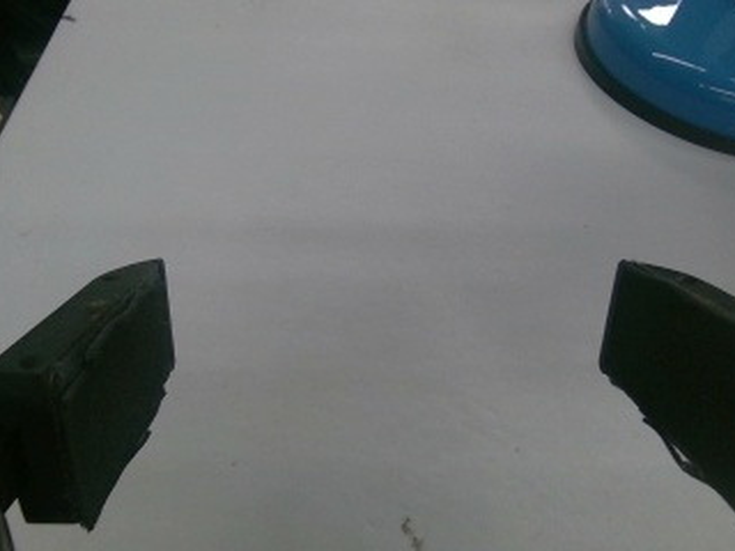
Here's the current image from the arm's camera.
How far is pixel 460,111 from me, looking through this camera? approximately 223 millimetres
Check the photo: how much farther is pixel 327,136 than pixel 511,409? approximately 62 millimetres
What's the depth to pixel 129,152? approximately 193 millimetres
